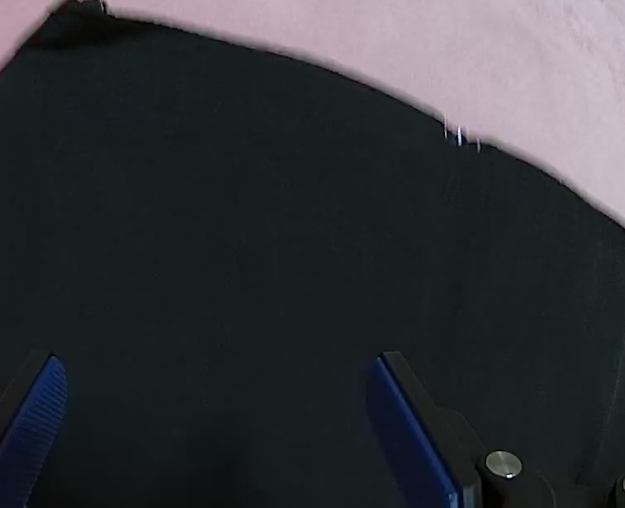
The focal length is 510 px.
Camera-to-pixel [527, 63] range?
Somewhere near 17.2 in.
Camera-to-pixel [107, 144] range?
Somewhere near 9.6 in.
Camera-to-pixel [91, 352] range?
Somewhere near 8.2 in.
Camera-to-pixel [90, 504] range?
Somewhere near 7.3 in.
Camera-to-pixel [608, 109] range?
Somewhere near 18.4 in.
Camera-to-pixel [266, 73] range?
Somewhere near 11.7 in.
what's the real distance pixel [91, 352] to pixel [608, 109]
21.0 in
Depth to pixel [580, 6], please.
21.8 in from the camera.
